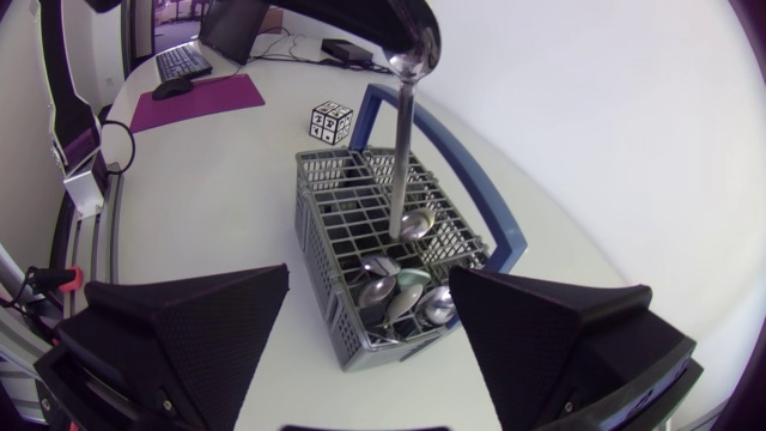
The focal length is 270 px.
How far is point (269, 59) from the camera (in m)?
0.857
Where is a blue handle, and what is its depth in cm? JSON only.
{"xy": [475, 181], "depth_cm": 15.5}
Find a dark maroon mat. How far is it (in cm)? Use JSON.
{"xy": [196, 98], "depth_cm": 55.5}
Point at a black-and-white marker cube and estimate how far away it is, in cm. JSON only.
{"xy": [332, 120], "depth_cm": 49.5}
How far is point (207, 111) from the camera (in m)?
0.521
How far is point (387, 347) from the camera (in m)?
0.169
